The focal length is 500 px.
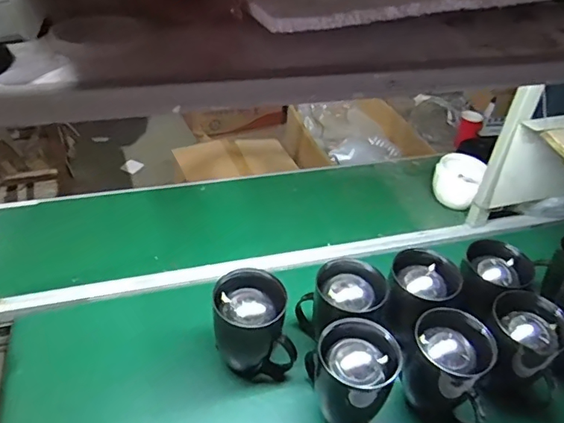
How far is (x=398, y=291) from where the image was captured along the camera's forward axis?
920 millimetres

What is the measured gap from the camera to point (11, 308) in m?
1.013

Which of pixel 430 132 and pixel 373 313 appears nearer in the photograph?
pixel 373 313

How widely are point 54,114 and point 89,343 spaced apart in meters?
0.723

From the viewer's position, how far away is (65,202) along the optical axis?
1277 mm

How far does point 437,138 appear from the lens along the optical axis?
185.7cm

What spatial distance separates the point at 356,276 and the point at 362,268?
2.0 centimetres

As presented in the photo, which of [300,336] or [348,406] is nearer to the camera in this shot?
[348,406]

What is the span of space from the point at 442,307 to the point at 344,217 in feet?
1.829

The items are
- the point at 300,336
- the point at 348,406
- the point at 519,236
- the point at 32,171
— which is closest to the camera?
the point at 348,406

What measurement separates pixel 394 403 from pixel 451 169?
0.731m

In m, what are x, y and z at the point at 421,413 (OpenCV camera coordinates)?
(0.254, 0.370, 0.910)

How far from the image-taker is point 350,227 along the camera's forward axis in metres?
1.378

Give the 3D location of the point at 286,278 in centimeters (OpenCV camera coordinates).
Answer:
(1.0, 13.7, 101.2)

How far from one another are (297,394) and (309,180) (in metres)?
0.662

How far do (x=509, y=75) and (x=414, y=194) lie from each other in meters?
1.055

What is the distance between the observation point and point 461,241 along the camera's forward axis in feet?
4.278

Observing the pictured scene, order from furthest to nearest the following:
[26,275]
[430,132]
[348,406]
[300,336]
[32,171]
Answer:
[32,171] > [430,132] > [26,275] > [300,336] > [348,406]

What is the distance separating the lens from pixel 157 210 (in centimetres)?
132.0

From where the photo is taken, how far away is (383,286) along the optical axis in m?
0.927

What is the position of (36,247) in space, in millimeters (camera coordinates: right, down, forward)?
(-625, 92, 1259)

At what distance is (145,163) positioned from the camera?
2.819m

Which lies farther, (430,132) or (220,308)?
(430,132)
